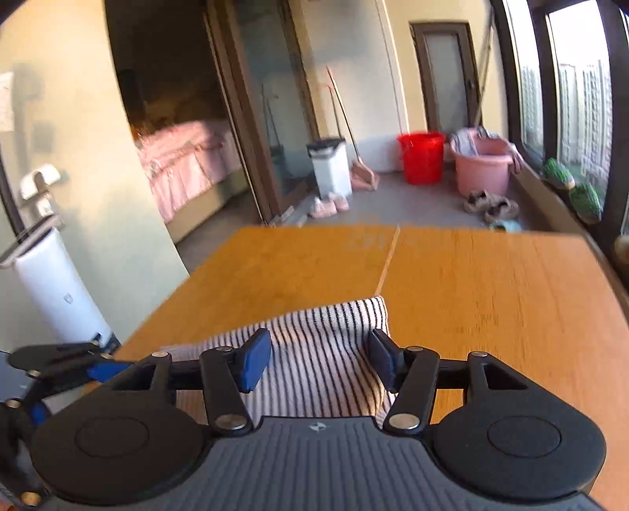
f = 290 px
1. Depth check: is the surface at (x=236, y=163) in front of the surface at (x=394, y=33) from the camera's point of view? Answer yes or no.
No.
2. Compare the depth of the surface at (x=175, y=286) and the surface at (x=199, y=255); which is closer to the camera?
The surface at (x=175, y=286).
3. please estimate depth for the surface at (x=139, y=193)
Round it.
Approximately 0.7 m.
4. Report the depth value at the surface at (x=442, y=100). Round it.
Approximately 1.7 m.
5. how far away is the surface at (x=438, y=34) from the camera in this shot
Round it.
Approximately 1.4 m.
